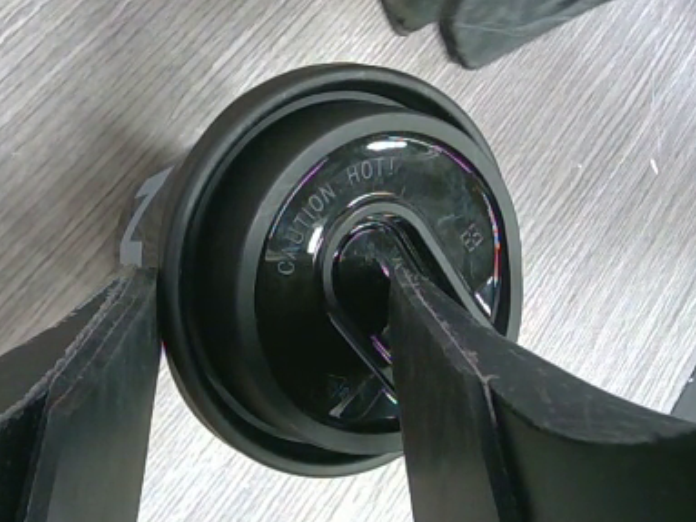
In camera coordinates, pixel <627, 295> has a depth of 35.9 centimeters.
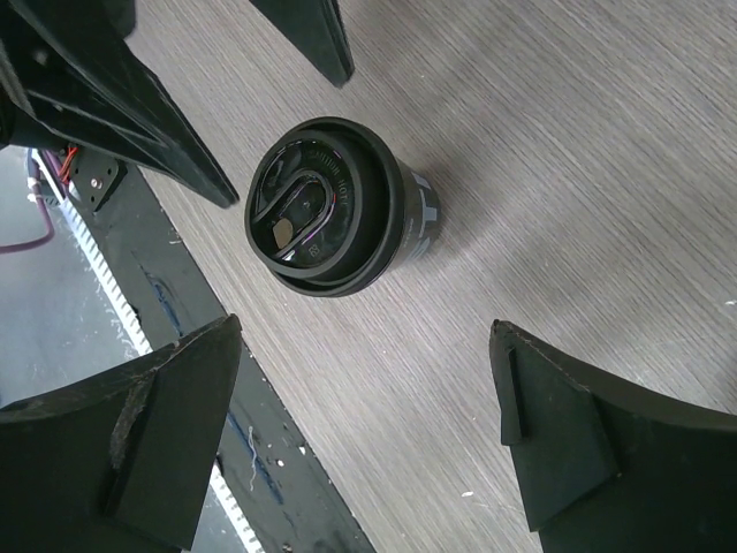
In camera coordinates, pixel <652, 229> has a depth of 24.4 centimeters.
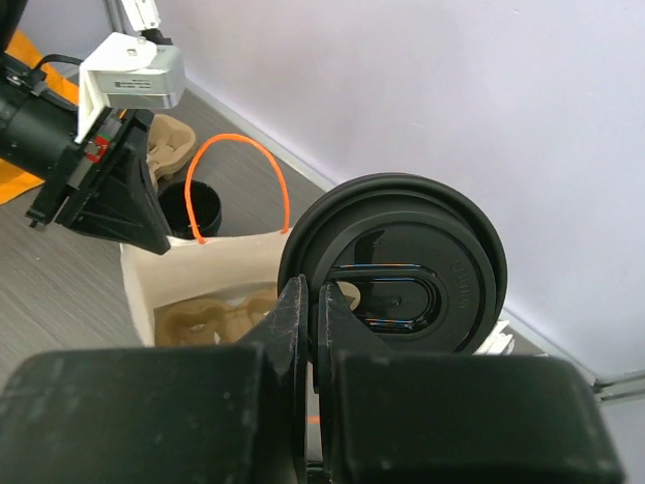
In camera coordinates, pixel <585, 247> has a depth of 56.1 centimeters.
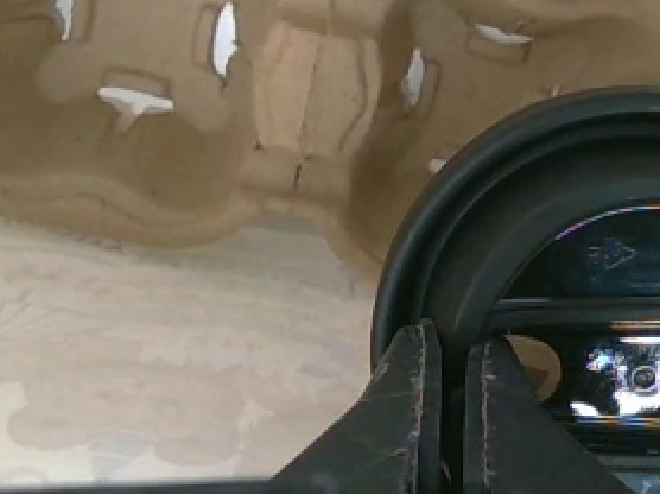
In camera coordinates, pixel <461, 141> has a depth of 30.4 centimeters.
